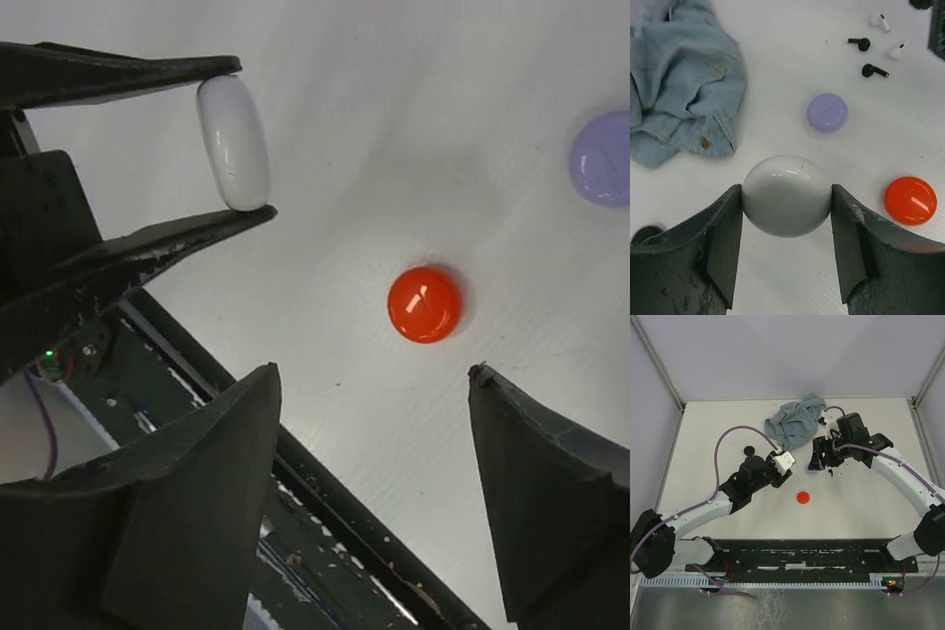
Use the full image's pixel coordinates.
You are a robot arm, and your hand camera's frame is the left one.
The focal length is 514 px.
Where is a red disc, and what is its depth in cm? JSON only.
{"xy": [424, 303], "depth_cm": 31.9}
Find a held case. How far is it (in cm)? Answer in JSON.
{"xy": [233, 142], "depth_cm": 17.3}
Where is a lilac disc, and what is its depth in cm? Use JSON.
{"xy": [622, 158], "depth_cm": 25.9}
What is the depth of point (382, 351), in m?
0.36
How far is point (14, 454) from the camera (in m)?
0.58
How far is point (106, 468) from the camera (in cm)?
7.6
